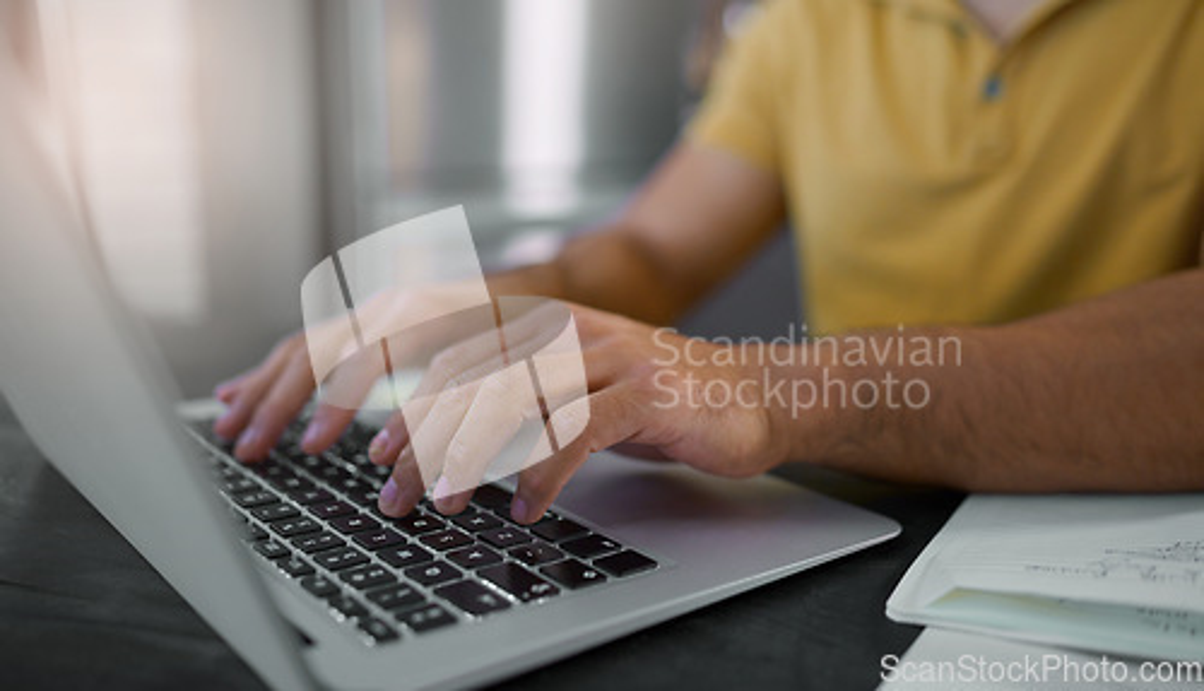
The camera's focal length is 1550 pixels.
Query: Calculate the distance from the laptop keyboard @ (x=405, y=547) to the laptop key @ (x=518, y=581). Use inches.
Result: about 2.0 inches
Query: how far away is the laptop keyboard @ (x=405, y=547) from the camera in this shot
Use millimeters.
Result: about 567 millimeters
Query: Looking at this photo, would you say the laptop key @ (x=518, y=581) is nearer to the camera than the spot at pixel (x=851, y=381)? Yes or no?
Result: yes
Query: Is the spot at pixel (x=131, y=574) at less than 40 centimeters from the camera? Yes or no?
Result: no
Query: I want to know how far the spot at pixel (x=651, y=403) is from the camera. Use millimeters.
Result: about 624 millimeters
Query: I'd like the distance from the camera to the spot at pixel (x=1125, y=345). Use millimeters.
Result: about 687 millimeters
